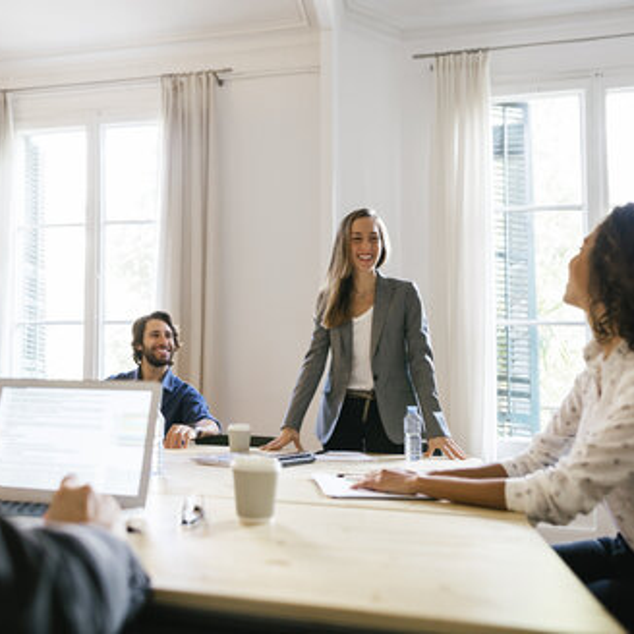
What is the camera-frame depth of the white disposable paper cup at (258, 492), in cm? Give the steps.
Edges: (255, 454), (255, 522)
Physical size parallel to the image plane ≈ 11.9 cm
Apparent size = 522 - 454 = 68 px
Focal length ≈ 640 px
Distance from the camera = focal length · physical size / apparent size = 640 · 11.9 / 68 = 112.0 cm
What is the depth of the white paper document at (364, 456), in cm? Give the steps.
Edges: (315, 456), (403, 456)
Physical size parallel to the image plane ≈ 26.8 cm
Apparent size = 403 - 315 = 88 px
Distance from the camera = focal length · physical size / apparent size = 640 · 26.8 / 88 = 194.9 cm
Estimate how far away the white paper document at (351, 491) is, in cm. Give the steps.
Edges: (325, 496), (434, 499)
Physical size parallel to the image plane ≈ 23.9 cm
Apparent size = √((434 - 325)² + (499 - 496)²) = 109 px
Distance from the camera = focal length · physical size / apparent size = 640 · 23.9 / 109 = 140.3 cm
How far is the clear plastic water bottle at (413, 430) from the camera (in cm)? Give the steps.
Edges: (412, 405), (413, 461)
Physical size parallel to the image plane ≈ 16.4 cm
Apparent size = √((413 - 412)² + (461 - 405)²) = 56 px
Distance from the camera = focal length · physical size / apparent size = 640 · 16.4 / 56 = 187.4 cm
